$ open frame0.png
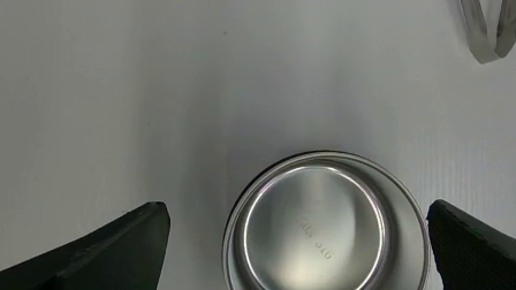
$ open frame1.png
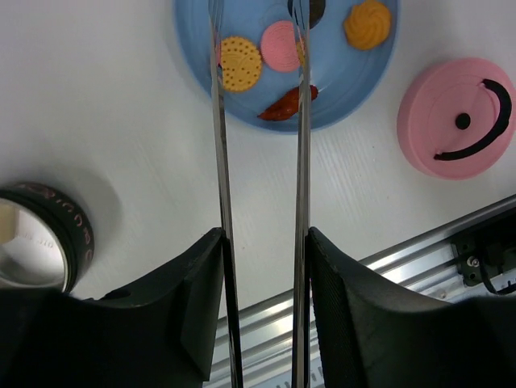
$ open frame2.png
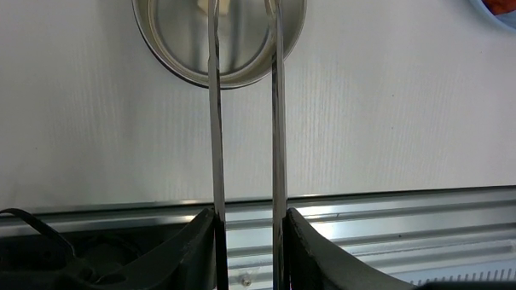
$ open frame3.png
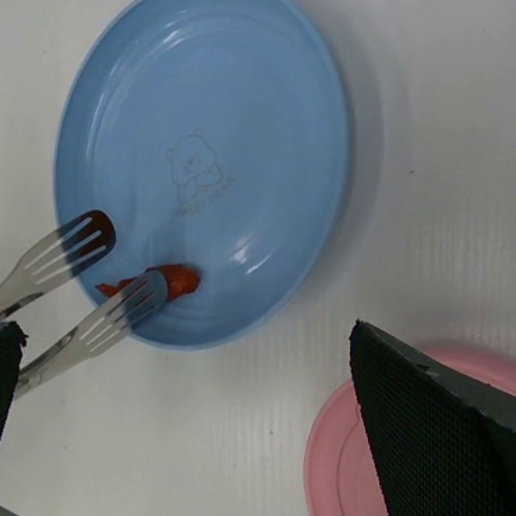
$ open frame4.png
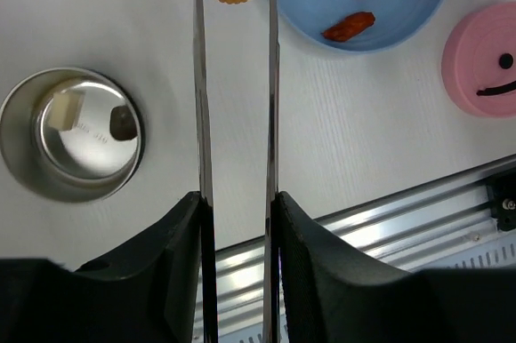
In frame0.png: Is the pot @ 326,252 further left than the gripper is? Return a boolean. False
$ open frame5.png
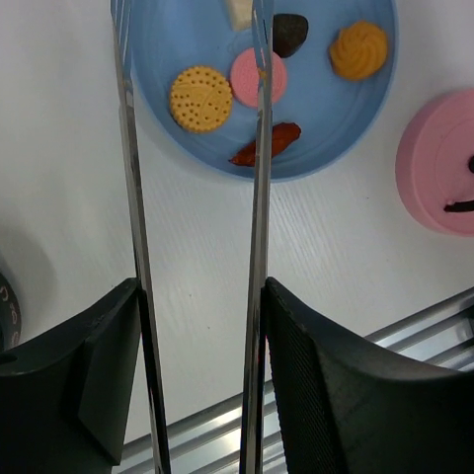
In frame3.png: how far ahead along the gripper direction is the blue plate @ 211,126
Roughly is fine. About 17cm
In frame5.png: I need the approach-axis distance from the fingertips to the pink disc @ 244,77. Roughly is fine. About 20cm
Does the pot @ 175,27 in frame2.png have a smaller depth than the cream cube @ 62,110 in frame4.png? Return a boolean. True
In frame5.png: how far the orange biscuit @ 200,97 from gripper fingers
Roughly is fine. About 18cm
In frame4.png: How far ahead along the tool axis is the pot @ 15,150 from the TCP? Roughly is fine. About 11cm
